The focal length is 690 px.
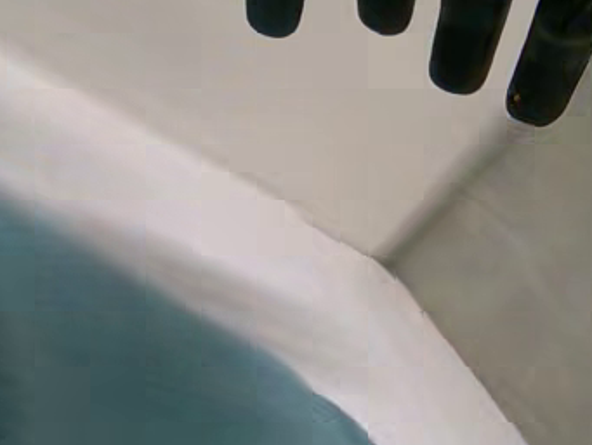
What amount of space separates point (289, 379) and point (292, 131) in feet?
1.191

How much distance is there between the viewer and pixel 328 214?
808mm

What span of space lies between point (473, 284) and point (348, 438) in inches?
16.97

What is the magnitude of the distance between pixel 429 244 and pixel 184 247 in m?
0.463

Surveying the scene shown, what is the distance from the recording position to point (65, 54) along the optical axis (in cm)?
59.4

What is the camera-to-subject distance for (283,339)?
1.536ft

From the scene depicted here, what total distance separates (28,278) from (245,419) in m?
0.130

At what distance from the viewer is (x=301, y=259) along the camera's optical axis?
64.9cm

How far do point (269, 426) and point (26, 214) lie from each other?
0.574 feet

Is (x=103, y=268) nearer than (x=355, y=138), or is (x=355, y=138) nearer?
(x=103, y=268)

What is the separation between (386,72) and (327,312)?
11.32 inches

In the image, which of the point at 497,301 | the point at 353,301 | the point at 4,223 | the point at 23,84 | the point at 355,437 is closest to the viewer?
the point at 4,223

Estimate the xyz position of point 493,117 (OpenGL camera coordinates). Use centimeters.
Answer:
(23.0, 12.1, -82.8)

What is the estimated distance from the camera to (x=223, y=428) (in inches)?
12.89

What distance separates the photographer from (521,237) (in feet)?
2.563

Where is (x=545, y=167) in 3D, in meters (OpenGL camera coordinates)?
(0.280, 0.060, -0.796)

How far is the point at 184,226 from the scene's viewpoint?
1.680 ft

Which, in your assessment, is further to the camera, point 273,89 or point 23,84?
point 273,89

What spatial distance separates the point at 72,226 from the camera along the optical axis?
0.390 metres

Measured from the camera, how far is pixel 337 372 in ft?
1.590

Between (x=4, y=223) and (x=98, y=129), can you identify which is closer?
(x=4, y=223)

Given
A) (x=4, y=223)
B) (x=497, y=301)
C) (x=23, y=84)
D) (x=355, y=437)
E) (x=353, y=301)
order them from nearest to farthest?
(x=4, y=223) < (x=355, y=437) < (x=23, y=84) < (x=353, y=301) < (x=497, y=301)

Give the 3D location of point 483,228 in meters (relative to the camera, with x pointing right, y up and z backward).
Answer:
(0.219, -0.008, -0.822)
